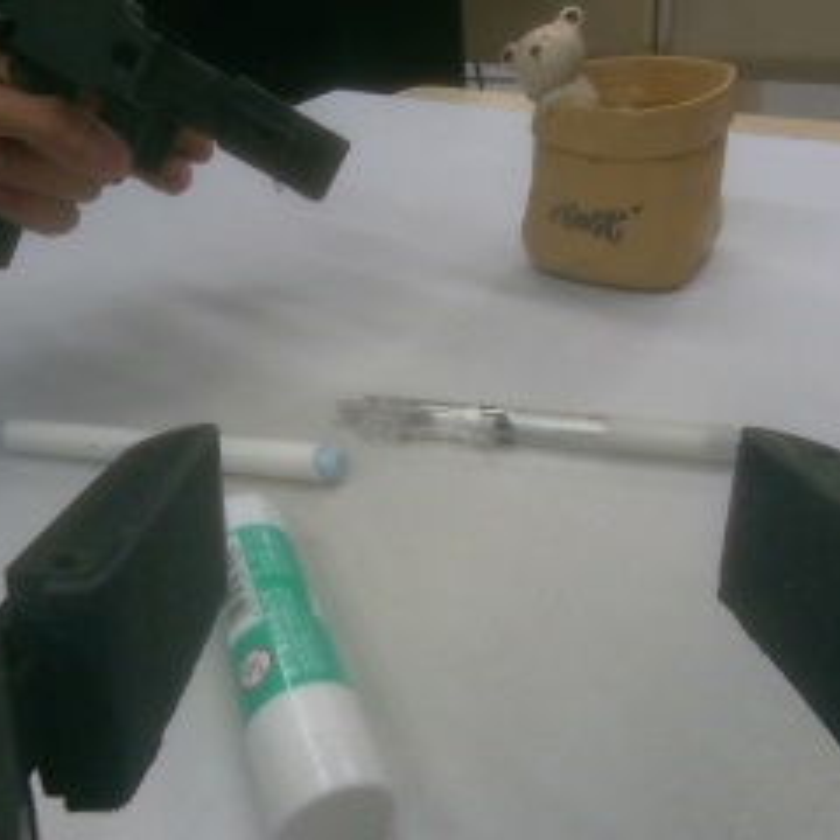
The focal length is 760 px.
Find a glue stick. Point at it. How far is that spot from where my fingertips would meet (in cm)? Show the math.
Where the fingertips would meet: pixel (465, 464), depth ≈ 11.2 cm
Glue stick: pixel (309, 747), depth ≈ 15.3 cm
Forward = object depth − fingertip depth = 15.3 − 11.2 = 4.1 cm
Right of the fingertips ≈ -2.8 cm
Down from the fingertips ≈ 5.9 cm
Distance = √(forward² + right² + down²) = √(4.1² + (-2.8)² + 5.9²) = 7.7 cm
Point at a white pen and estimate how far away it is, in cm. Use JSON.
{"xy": [264, 460], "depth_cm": 25.6}
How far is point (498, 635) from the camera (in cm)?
19.8
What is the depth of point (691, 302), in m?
0.313
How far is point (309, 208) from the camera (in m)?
0.457
